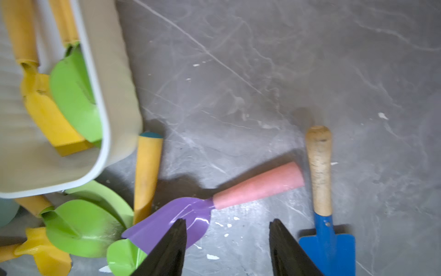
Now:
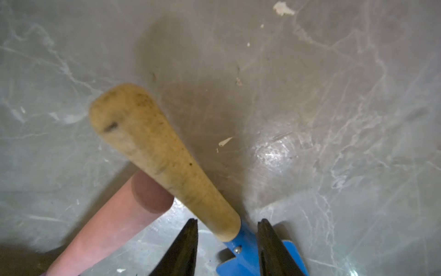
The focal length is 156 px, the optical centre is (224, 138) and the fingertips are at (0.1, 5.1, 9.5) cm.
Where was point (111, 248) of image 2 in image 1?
[268, 194]
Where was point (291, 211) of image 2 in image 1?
[355, 219]
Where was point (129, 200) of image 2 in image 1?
[295, 172]
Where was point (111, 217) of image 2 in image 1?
[281, 177]
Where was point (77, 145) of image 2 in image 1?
[260, 139]
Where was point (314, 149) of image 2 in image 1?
[379, 185]
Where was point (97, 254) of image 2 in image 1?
[259, 194]
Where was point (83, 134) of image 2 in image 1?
[267, 135]
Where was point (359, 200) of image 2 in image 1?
[399, 228]
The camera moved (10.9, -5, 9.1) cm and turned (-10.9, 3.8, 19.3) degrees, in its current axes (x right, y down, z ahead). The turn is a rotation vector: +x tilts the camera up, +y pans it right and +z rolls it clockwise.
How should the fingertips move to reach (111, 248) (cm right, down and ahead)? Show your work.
In image 1: (268, 194)
Lens distortion: small
Corrected for the turn = (268, 194) rotated by (10.9, -3.8, -19.3) degrees = (266, 147)
Disparity in x = 266 − 111 = 155 px
Pixels from centre = 266 − 224 = 42 px
Depth = (focal length × move right − pixels from centre × move ahead) ÷ disparity = (156 × 10.9 − 42 × 9.1) ÷ 155 = (1700.4 − 382.2) ÷ 155 = 1318.2 ÷ 155 = 8.5 cm
Right of the camera ≈ -6.3 cm
Down from the camera ≈ 5.6 cm
Offset = (right, down, depth) − fingertips = (-6.3, 5.6, 8.5) − (0.1, 5.1, 9.5) = (-6.4, 0.5, -1.0) cm
Is that point where the fingertips would close? no
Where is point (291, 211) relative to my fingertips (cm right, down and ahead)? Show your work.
In image 1: (355, 219)
Lens distortion: small
Corrected for the turn = (355, 219) rotated by (10.9, -3.8, -19.3) degrees = (345, 142)
Disparity in y = 142 − 211 = -69 px
Pixels from centre = 142 − 138 = 4 px
Depth = (focal length × move down − pixels from centre × move ahead) ÷ disparity = (156 × (-5) − 4 × 9.1) ÷ (-69) = (-780 − 36.4) ÷ (-69) = -816.4 ÷ (-69) = 11.8 cm
Right of the camera ≈ 5.1 cm
Down from the camera ≈ 5.2 cm
Offset = (right, down, depth) − fingertips = (5.1, 5.2, 11.8) − (0.1, 5.1, 9.5) = (5.0, 0.1, 2.3) cm
Is that point where the fingertips would close? no
